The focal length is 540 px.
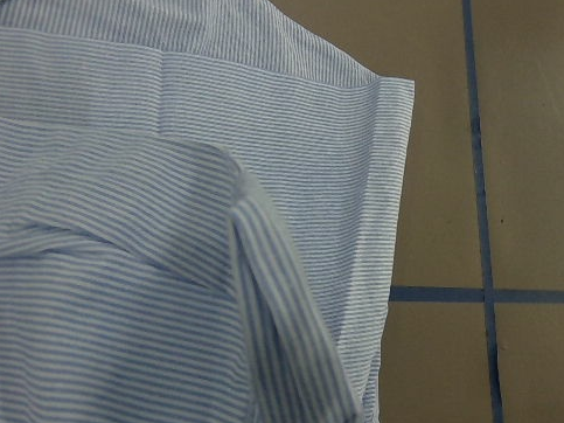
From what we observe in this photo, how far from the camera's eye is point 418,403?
0.341m

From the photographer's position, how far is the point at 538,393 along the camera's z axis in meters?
0.394

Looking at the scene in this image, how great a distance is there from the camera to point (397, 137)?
0.350m

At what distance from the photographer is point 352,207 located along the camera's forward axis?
0.329 metres

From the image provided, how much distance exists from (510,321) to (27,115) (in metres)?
0.342

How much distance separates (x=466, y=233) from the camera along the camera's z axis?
1.277 ft

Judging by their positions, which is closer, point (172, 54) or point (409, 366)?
point (172, 54)

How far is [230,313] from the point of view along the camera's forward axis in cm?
26.2

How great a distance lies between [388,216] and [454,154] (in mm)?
100

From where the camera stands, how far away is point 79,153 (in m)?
0.260

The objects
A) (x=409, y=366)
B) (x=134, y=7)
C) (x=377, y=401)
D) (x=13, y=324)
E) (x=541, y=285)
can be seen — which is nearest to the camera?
(x=13, y=324)

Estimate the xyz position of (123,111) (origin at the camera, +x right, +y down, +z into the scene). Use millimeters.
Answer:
(-81, -51, 282)

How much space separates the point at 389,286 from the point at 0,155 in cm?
21.6

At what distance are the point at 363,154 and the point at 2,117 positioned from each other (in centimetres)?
19.8

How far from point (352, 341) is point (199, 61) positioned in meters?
0.179

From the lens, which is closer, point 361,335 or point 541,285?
point 361,335

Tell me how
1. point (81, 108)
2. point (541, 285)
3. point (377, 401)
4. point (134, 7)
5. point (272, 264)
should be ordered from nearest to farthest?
point (272, 264) < point (81, 108) < point (134, 7) < point (377, 401) < point (541, 285)

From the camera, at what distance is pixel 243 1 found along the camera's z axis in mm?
332

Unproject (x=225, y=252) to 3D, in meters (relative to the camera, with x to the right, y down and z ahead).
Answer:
(-0.026, 0.019, 0.255)

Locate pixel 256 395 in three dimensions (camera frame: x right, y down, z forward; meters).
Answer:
(-0.008, 0.059, 0.177)

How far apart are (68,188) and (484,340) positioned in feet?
0.947

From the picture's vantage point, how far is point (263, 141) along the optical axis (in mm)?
318

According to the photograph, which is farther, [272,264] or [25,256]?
[25,256]
